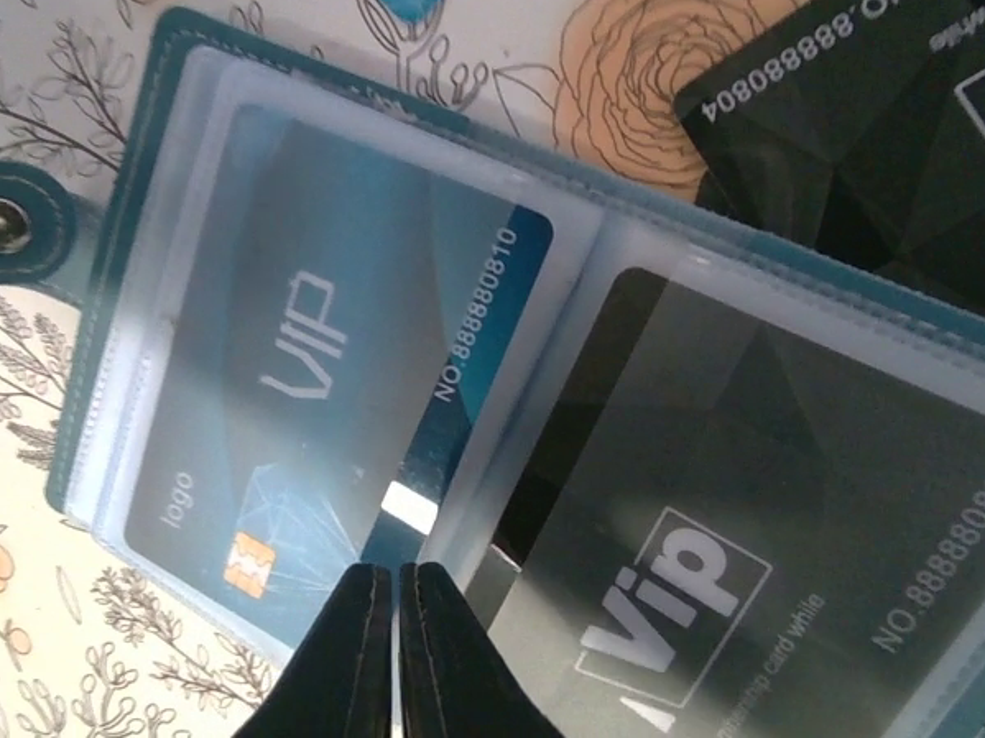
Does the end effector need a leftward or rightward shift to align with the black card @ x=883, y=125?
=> Right
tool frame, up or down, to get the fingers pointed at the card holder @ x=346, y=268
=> Up
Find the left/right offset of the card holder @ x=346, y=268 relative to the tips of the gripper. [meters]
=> Left by 0.010 metres
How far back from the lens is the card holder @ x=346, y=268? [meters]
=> 0.109 metres
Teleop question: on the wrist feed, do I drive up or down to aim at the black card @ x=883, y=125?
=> Up
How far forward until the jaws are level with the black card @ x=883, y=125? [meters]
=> 0.024 metres
